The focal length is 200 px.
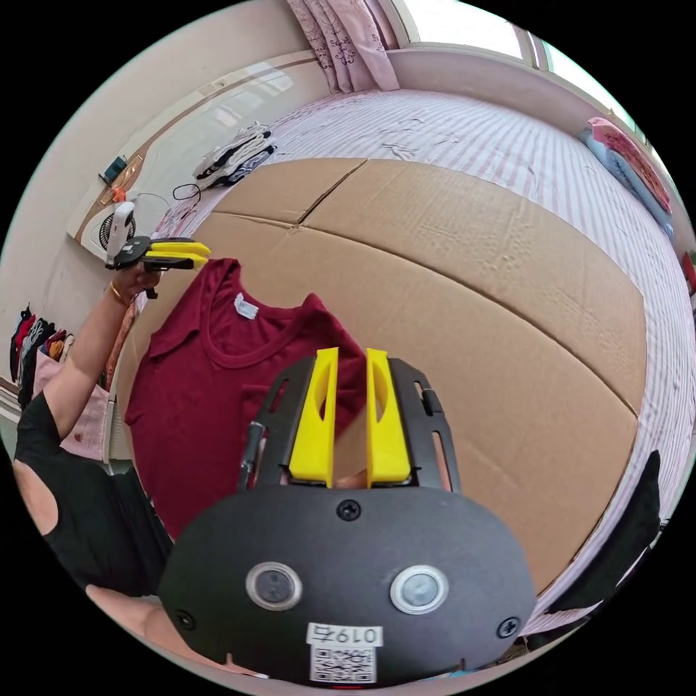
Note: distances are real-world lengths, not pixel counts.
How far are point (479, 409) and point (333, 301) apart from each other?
0.966ft

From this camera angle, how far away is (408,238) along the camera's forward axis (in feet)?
1.158

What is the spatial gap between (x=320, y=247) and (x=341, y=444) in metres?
0.390

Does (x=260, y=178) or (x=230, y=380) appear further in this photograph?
(x=260, y=178)

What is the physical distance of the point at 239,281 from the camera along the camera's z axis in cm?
44.8

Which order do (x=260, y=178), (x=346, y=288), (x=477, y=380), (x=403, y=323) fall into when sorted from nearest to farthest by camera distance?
(x=477, y=380) → (x=403, y=323) → (x=346, y=288) → (x=260, y=178)

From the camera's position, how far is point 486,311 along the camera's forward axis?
10.92 inches

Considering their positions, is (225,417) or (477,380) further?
(225,417)

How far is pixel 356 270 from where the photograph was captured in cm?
36.3

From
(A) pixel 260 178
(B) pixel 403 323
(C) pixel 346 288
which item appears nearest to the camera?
(B) pixel 403 323

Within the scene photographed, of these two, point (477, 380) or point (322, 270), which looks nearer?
point (477, 380)

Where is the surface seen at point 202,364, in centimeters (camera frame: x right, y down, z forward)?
(-34.4, 2.7, 40.1)

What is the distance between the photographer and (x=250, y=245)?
494 millimetres

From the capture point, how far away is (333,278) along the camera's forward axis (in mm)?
372

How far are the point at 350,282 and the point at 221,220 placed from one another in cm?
72.9

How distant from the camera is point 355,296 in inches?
13.69

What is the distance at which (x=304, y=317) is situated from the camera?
330 millimetres

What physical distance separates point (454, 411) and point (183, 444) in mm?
578

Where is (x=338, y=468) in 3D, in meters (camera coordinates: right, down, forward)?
(-0.017, 0.169, 0.267)

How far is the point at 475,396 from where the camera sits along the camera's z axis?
0.251 meters

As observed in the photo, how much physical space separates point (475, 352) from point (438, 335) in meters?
0.062

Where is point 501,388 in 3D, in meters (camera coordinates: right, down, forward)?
(0.220, 0.053, 0.243)

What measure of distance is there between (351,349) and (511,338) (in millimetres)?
252
